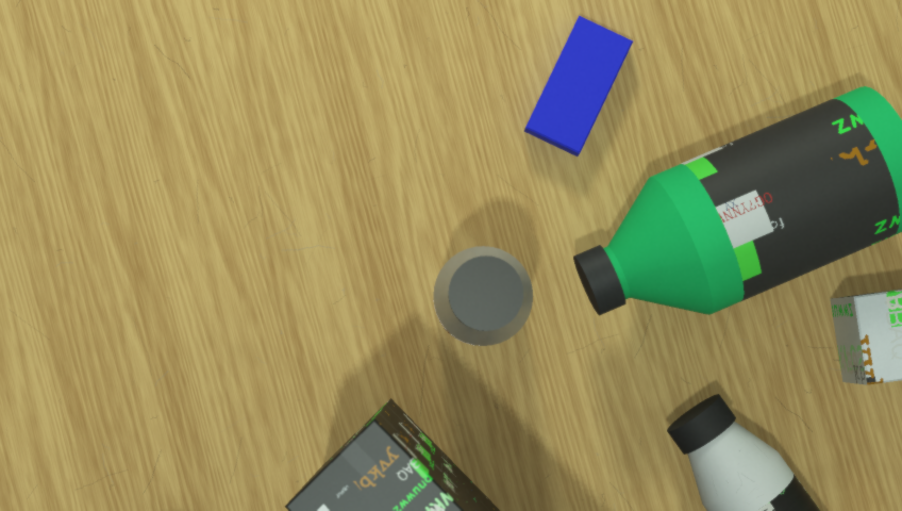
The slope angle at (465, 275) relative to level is 0°.
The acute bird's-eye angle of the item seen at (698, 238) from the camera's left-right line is 23°.
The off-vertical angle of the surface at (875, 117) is 58°.
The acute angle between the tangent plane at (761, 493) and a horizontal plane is 3°.
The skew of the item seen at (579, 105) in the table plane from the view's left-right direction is 64°.
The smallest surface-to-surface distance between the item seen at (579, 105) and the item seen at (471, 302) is 6 centimetres.
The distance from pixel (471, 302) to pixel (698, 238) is 12 centimetres.
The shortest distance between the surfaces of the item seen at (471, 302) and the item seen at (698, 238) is 3 centimetres.
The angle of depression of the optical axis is 87°.
